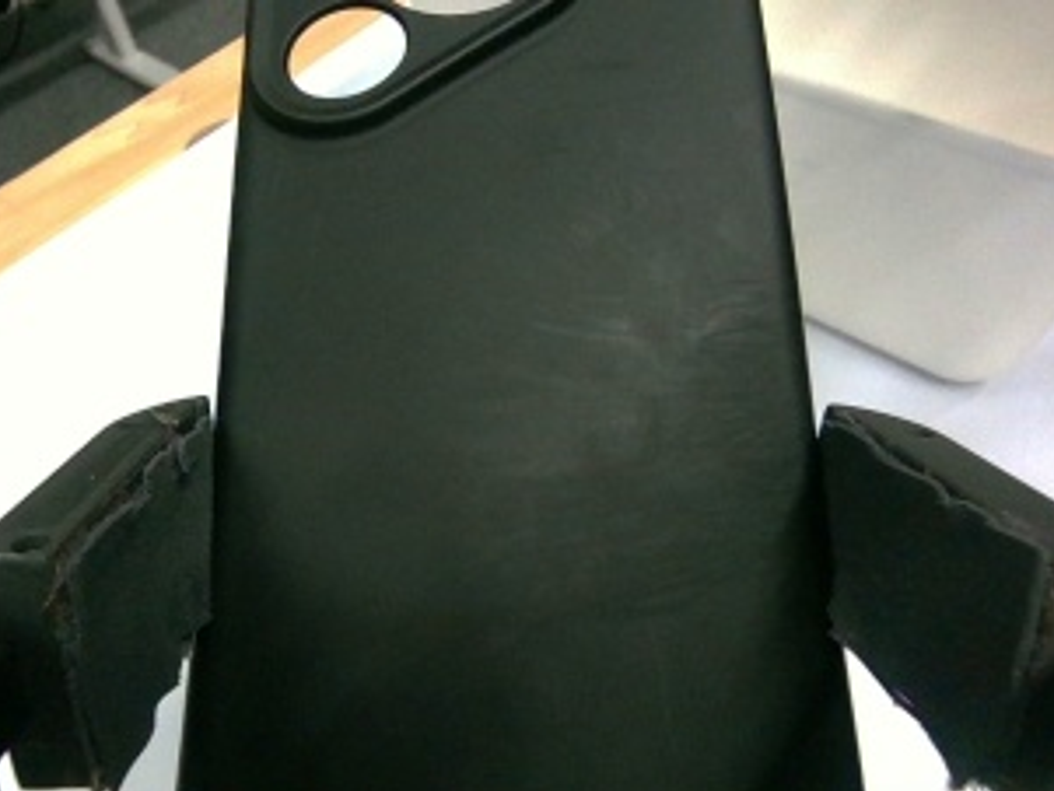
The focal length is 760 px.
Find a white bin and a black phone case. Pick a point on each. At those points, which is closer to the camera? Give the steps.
White bin: pixel (985, 236), depth ≈ 22.1 cm
Black phone case: pixel (519, 656), depth ≈ 7.9 cm
Comparison: 7.9 < 22.1
Closer: black phone case
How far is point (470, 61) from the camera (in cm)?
9.5
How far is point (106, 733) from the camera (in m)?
0.067
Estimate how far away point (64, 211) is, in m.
0.412
